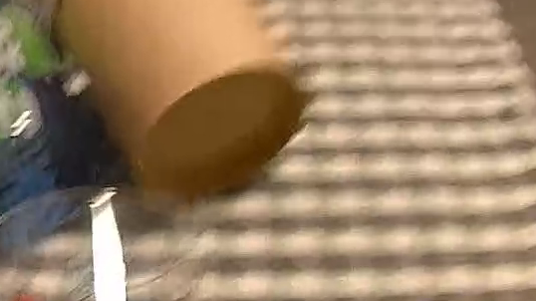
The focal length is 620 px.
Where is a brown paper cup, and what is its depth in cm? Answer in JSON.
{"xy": [195, 92], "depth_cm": 20.7}
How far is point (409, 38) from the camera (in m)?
0.315
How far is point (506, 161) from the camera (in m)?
0.254
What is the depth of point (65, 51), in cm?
26.2
